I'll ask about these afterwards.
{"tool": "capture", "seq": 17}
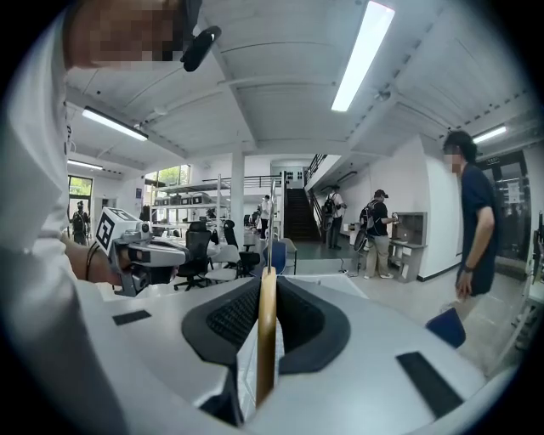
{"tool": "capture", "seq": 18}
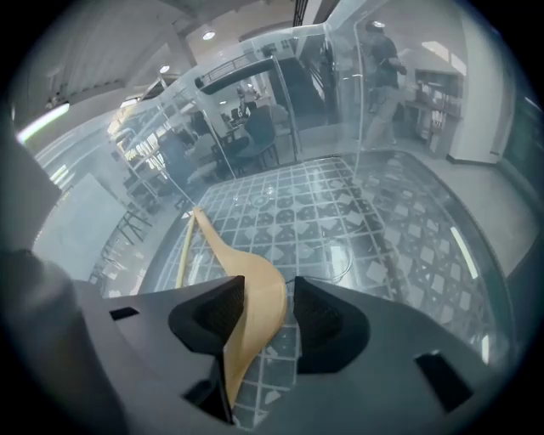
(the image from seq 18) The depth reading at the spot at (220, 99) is 0.29 m.
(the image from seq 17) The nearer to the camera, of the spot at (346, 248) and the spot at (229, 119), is the spot at (229, 119).
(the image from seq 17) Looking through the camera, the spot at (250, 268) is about 2.26 m away.
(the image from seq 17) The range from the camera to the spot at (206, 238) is 2.07 m.
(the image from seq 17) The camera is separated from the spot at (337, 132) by 2.15 m.
